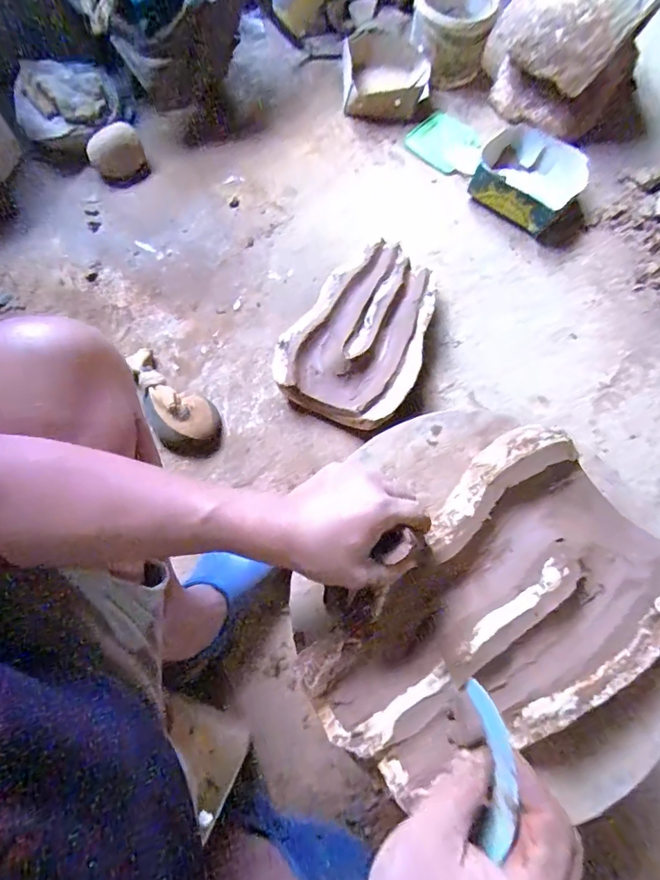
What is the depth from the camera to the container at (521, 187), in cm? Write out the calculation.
Edges: (484, 145), (577, 202)
Real span across the line of sight ≈ 22.7 cm
Span in the image = √((577 - 484)² + (202 - 145)²) = 109 px
Focal length ≈ 480 px
Depth = focal length × real span / span in the image = 480 × 22.7 / 109 = 100.0 cm
